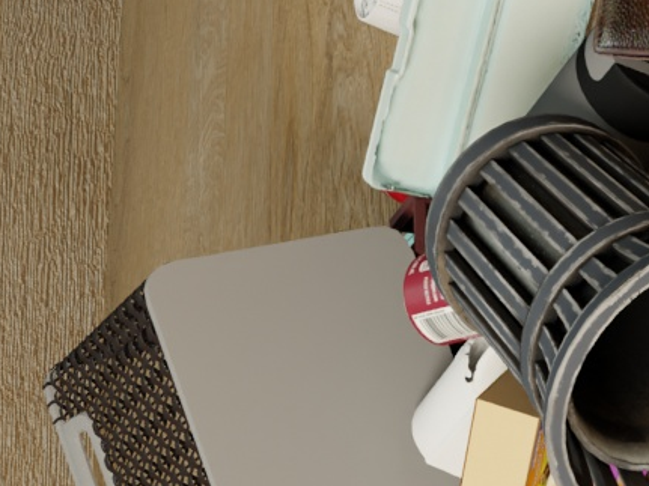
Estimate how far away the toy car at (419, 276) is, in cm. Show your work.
Edges: (403, 196), (456, 346)
Actual span ≈ 12.9 cm
Span in pixels = √((456 - 403)² + (346 - 196)²) = 159 px
Focal length ≈ 1380 px
Distance from the camera = focal length × actual span / span in pixels = 1380 × 12.9 / 159 = 112.0 cm
